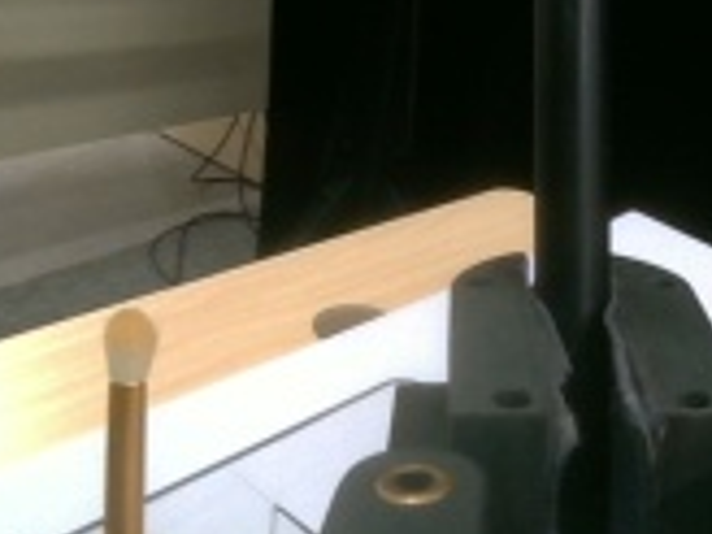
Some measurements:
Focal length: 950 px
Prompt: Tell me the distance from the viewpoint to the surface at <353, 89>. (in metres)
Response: Roughly 1.536m from the viewpoint.

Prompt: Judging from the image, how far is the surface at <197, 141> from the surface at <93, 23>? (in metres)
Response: It comes to 0.649m.

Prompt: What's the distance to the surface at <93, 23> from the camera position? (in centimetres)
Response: I'd estimate 164.1cm.

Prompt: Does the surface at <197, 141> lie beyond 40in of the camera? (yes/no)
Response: yes

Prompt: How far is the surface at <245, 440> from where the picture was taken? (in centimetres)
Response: Around 37.2cm.

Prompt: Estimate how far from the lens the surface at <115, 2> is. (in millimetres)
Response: It's about 1651mm away.

